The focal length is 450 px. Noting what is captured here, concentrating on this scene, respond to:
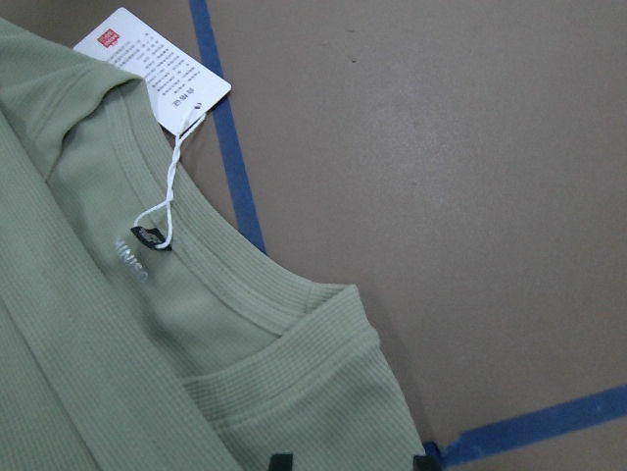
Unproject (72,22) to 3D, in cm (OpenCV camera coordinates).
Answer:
(-14.8, -13.0, 27.6)

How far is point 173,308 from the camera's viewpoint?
0.647ft

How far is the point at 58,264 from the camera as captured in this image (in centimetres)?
21.0

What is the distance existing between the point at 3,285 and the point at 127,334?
7.0cm

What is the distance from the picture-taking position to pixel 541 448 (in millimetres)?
160

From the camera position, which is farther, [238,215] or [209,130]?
[209,130]

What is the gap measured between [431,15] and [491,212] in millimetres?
119

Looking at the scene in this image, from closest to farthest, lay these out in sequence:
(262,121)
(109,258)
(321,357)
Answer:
(321,357)
(109,258)
(262,121)

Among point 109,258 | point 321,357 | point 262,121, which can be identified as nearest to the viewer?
point 321,357

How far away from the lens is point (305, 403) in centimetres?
17.5

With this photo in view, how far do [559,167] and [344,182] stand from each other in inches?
3.80

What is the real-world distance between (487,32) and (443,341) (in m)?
0.163

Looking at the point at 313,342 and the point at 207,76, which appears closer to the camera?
the point at 313,342

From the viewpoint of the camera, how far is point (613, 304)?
17.7 cm

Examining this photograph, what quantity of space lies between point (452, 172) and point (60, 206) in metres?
0.190

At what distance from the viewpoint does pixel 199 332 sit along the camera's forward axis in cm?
19.2

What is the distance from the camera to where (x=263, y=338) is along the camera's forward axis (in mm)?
188

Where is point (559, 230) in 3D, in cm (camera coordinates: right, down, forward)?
(10.4, -0.2, 19.2)

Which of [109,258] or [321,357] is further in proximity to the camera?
[109,258]

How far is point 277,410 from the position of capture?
0.577 ft

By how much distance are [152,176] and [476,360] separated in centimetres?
17.0

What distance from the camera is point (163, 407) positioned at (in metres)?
0.180

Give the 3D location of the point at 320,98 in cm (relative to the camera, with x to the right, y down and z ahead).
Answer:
(0.3, -6.9, 23.3)
